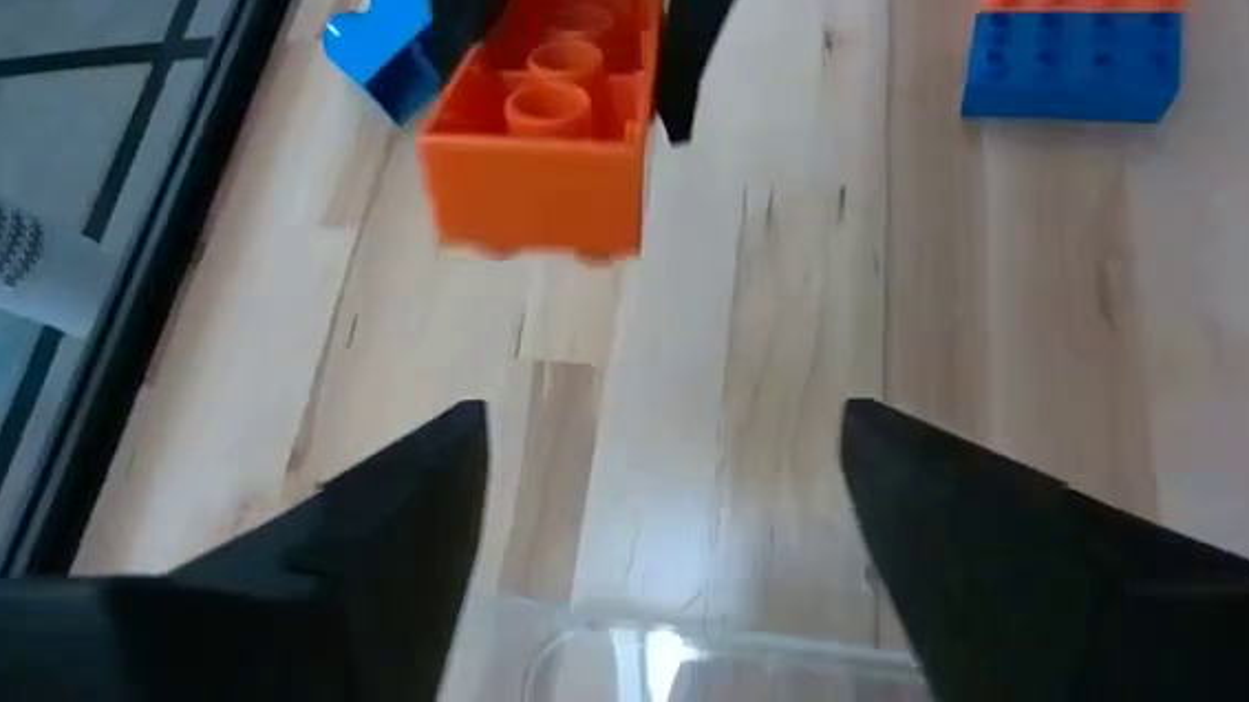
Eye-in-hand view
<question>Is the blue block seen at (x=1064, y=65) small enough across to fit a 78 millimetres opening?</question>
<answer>Yes.</answer>
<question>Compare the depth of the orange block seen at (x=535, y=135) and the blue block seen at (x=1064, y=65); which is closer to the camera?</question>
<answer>The orange block.</answer>
